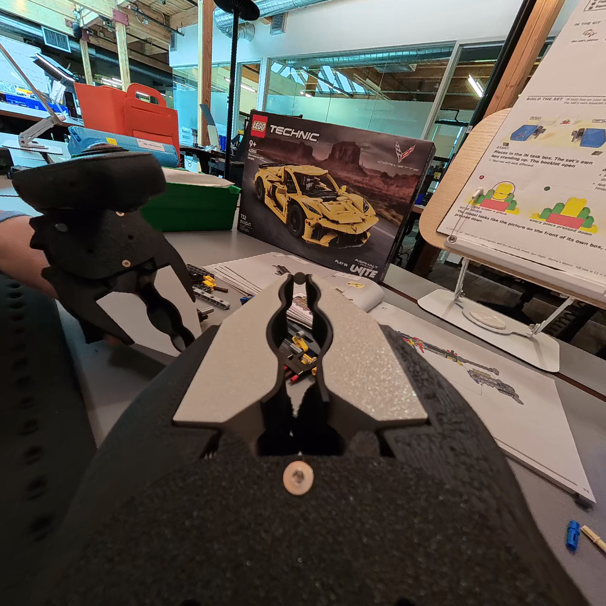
Please tell me whether the surface at 194,163 or the surface at 432,399 is farther from the camera. Tell me briefly. Farther: the surface at 194,163
How far is it from the surface at 289,126 over to the surface at 584,138? Tell me briefly. Around 46.3 cm.
Determine whether the surface at 236,436 is positioned at a distance of less than 12 cm from the camera. (Y/N) Y
